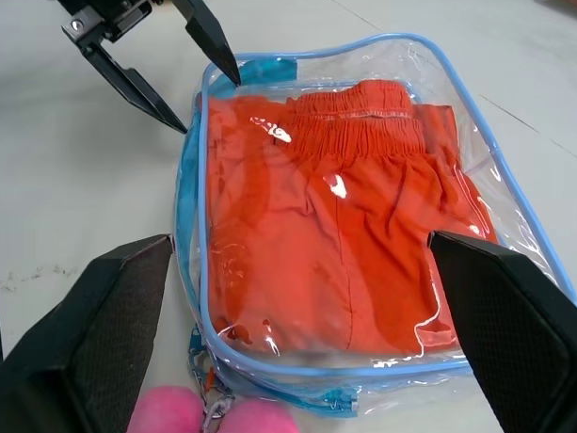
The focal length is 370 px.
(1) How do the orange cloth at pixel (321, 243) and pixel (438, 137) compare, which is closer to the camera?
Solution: The orange cloth at pixel (321, 243).
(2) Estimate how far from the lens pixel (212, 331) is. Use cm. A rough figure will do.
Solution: 16 cm.
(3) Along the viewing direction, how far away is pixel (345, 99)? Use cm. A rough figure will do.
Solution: 26 cm.
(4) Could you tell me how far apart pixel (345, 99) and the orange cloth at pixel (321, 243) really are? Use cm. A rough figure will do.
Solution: 12 cm.
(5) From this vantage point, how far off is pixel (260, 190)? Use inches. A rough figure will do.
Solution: 8 in.
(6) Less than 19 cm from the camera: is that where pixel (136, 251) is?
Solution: Yes.
